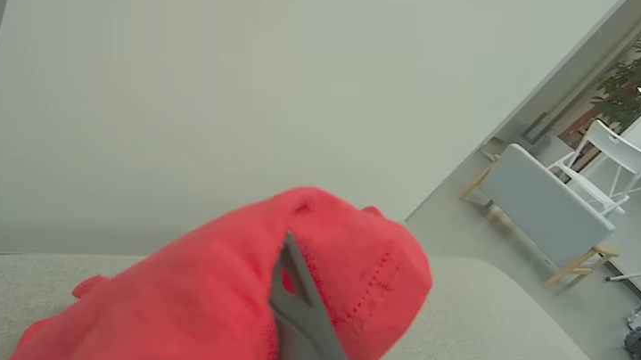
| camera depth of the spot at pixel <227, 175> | 698 mm |
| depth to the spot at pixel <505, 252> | 2392 mm |
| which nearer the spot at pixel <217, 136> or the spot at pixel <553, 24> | the spot at pixel <217, 136> |
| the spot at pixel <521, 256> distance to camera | 2506 mm |
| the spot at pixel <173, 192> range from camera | 662 mm |
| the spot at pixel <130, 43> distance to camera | 484 mm |
